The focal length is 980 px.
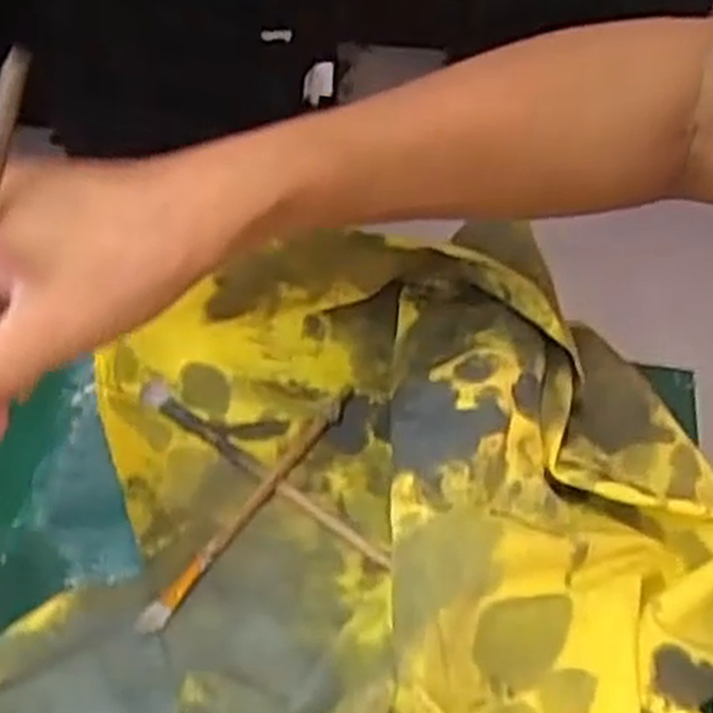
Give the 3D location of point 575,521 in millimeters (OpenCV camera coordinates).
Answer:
(106, 80, 475)

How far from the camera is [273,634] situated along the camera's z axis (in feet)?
1.463

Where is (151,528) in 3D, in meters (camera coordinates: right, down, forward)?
(-0.103, 0.087, 0.484)

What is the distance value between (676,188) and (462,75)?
4.45 inches

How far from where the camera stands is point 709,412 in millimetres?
933

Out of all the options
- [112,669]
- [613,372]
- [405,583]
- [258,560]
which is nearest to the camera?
[405,583]

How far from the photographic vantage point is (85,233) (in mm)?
292

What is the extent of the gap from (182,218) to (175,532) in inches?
8.56

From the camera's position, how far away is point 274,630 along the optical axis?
447 millimetres

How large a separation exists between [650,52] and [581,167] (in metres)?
0.046

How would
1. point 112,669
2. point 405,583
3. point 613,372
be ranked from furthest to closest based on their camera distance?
point 613,372, point 112,669, point 405,583

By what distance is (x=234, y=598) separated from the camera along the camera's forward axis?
1.494ft

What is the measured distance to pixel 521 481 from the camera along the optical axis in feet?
1.505

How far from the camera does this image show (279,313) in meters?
0.582

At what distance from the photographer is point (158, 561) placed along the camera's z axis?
464 millimetres

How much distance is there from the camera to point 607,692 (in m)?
0.399

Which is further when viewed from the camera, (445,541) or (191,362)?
(191,362)

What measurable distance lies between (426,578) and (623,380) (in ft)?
0.664

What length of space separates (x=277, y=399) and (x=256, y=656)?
0.155 m

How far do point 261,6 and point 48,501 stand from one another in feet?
4.453

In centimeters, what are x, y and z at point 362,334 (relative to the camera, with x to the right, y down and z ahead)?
(0.3, -1.2, 57.9)

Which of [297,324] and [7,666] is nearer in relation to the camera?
[7,666]
